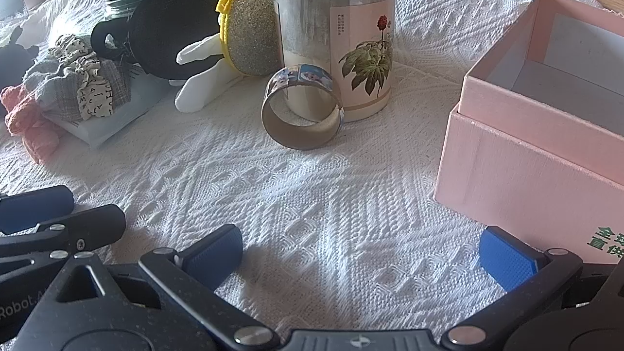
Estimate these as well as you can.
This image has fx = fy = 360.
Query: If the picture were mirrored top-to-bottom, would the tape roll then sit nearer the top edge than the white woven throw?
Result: No
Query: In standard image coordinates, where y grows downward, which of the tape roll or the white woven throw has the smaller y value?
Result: The tape roll
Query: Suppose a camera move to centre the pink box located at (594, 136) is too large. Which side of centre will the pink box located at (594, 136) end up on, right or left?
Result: Left
